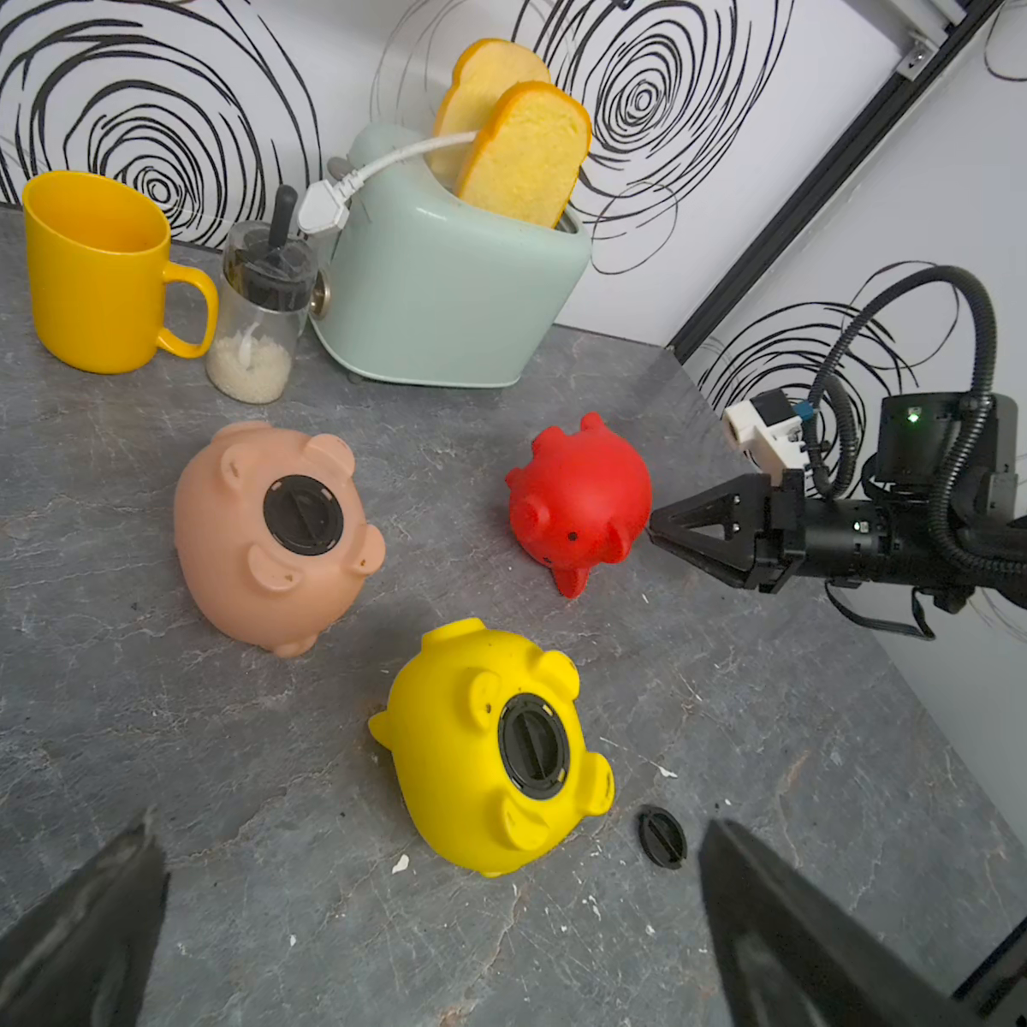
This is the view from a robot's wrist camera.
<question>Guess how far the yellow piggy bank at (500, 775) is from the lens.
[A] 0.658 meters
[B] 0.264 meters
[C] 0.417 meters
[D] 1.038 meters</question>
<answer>B</answer>
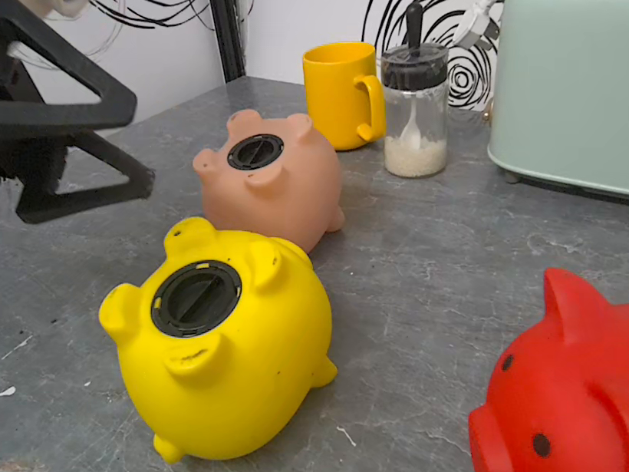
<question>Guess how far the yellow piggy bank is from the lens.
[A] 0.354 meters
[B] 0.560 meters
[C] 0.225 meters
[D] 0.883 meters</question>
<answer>C</answer>
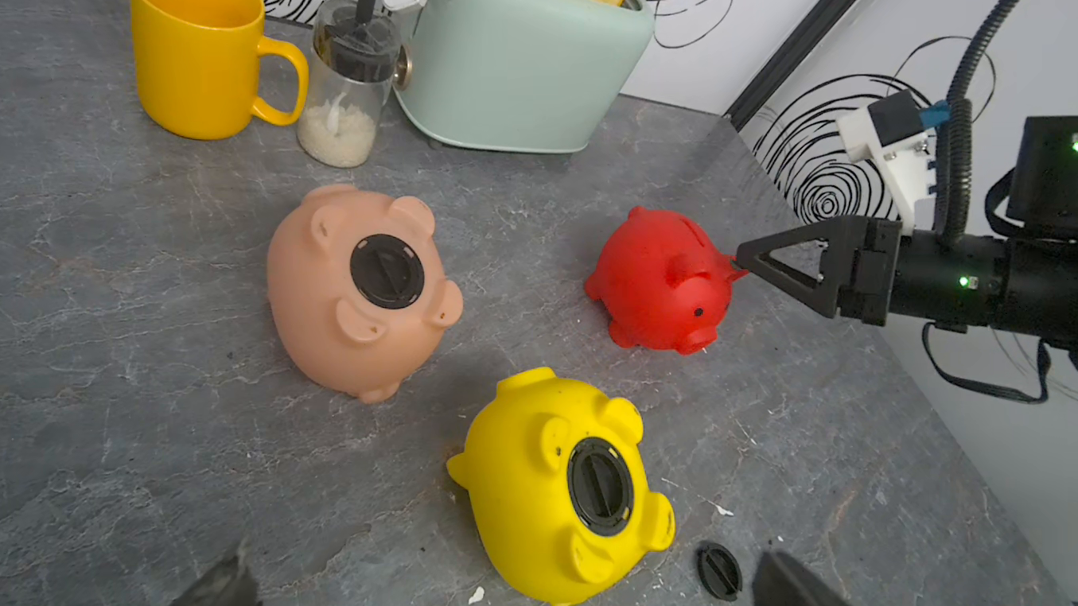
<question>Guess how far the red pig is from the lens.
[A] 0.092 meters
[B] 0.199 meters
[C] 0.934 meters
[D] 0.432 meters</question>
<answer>D</answer>
